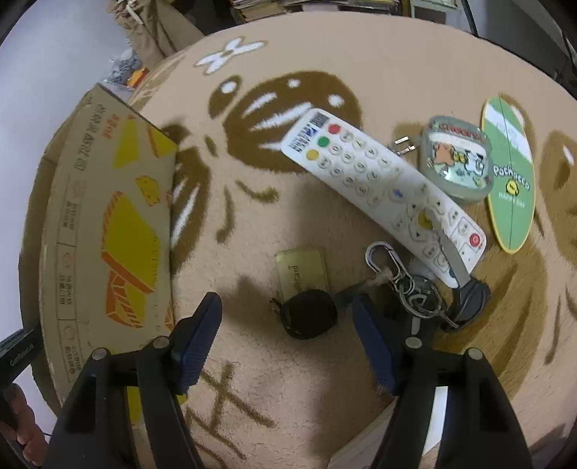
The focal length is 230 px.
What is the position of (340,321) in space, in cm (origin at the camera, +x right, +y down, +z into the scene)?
(3.1, 5.2, 12.8)

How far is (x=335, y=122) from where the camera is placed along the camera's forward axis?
0.137 m

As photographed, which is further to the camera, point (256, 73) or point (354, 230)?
point (256, 73)

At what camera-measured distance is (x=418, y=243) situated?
4.59 inches

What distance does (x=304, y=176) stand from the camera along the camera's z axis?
6.16 inches

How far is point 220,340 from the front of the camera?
14.7 cm

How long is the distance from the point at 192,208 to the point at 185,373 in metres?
0.142

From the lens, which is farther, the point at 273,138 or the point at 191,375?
the point at 273,138

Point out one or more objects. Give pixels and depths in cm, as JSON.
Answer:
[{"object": "rug", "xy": [325, 381], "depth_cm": 12.1}]

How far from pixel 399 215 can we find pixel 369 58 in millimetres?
170

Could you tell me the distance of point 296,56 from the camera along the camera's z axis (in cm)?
19.2

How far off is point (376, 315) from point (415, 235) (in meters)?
0.055

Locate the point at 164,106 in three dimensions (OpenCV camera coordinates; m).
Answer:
(-0.164, -0.171, 0.239)

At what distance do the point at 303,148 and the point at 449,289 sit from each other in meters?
0.128

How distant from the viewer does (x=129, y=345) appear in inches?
4.34

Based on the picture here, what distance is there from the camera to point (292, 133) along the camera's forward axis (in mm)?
145

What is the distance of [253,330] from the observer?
0.142 m

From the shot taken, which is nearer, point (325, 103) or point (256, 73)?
point (325, 103)
